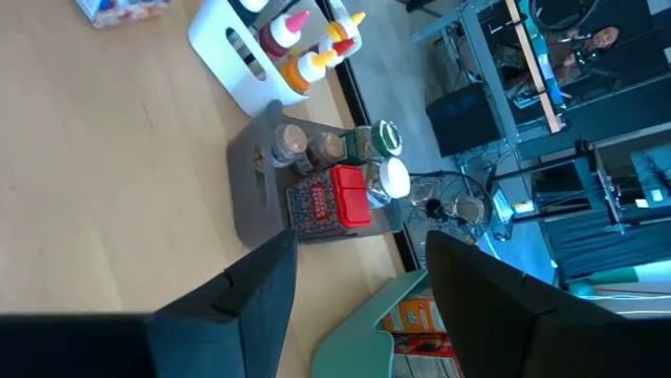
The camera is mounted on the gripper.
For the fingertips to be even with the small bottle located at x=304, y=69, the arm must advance 26.6 centimetres.
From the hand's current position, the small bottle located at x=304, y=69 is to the left.
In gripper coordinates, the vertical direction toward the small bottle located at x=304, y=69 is up.
